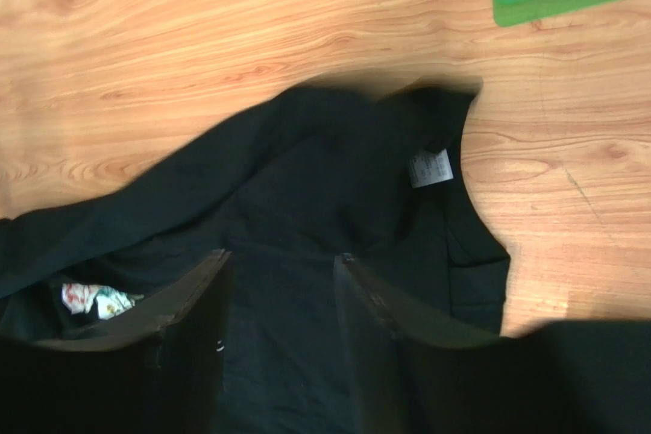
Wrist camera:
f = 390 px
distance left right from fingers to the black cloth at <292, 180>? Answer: Taken left-right from the claw, the black cloth at <292, 180> is located 0.3 inches to the right.
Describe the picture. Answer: A black garment with a small white label lies on a light wood-grain surface, with dark gripper fingers at the bottom and a bit of a green object at the top right.
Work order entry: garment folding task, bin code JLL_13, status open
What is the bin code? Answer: The bin code is JLL_13.
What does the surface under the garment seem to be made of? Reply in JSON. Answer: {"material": "wood or wood-look laminate"}
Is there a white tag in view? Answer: Yes, there is one.
